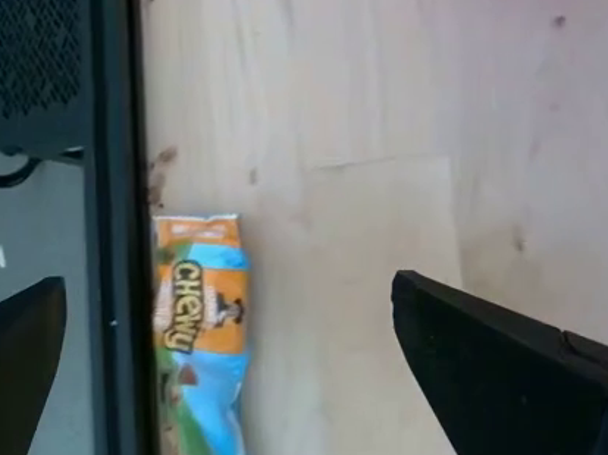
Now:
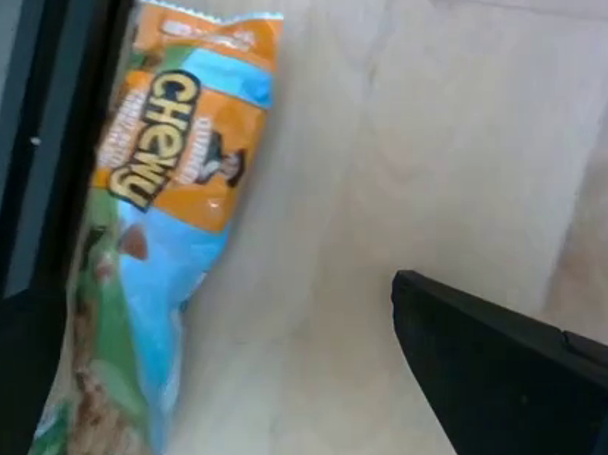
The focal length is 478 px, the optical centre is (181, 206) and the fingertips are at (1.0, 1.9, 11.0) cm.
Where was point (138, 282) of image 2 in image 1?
[197, 400]
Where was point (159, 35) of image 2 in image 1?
[170, 236]
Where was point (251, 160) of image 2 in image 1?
[247, 304]
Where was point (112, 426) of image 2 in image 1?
out of view
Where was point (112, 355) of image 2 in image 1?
[194, 453]
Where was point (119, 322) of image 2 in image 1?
[192, 428]
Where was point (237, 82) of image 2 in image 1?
[221, 260]
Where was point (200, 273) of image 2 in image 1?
[237, 383]
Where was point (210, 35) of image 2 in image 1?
[199, 231]
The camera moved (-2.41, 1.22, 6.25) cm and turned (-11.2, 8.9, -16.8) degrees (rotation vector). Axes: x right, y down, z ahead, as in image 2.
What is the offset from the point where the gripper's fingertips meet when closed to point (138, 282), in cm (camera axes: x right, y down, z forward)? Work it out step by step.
Match in image 1: (197, 400)
Lens distortion: small
With the camera's turn undone = (197, 400) rotated by (11.2, -8.9, 16.8) degrees = (83, 287)
Disparity in x = 83 - 138 = -55 px
Pixels from centre = 83 - 181 = -98 px
Depth = (focal length * move right - pixels from centre * move ahead) / disparity = (478 * (-2.41) - (-98) * 6.25) / (-55) = (-1151.98 - (-612.5)) / (-55) = -539.48 / (-55) = 9.8 cm
Right of the camera = (x - centre x) * depth / focal length = (138 - 181) * 9.8 / 478 = -0.9 cm
Down from the camera = (y - centre y) * depth / focal length = (282 - 206) * 9.8 / 478 = 1.6 cm
From the fingertips = (right, down, depth) - fingertips = (-0.9, 1.6, 9.8) - (1.0, 1.9, 11.0) = (-1.9, -0.3, -1.2) cm
Would the fingertips close on that exact spot? yes
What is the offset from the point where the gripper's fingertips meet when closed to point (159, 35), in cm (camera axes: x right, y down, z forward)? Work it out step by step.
Match in image 1: (170, 236)
Lens distortion: small
With the camera's turn undone = (170, 236) rotated by (11.2, -8.9, 16.8) degrees = (101, 127)
Disparity in y = 127 - 35 = 92 px
Pixels from centre = 127 - 206 = -79 px
Depth = (focal length * move down - pixels from centre * move ahead) / disparity = (478 * 1.22 - (-79) * 6.25) / 92 = (583.16 - (-493.75)) / 92 = 1076.91 / 92 = 11.7 cm
Right of the camera = (x - centre x) * depth / focal length = (159 - 181) * 11.7 / 478 = -0.5 cm
Down from the camera = (y - centre y) * depth / focal length = (35 - 206) * 11.7 / 478 = -4.2 cm
From the fingertips = (right, down, depth) - fingertips = (-0.5, -4.2, 11.7) - (1.0, 1.9, 11.0) = (-1.5, -6.1, 0.7) cm
Would the fingertips close on that exact spot? no
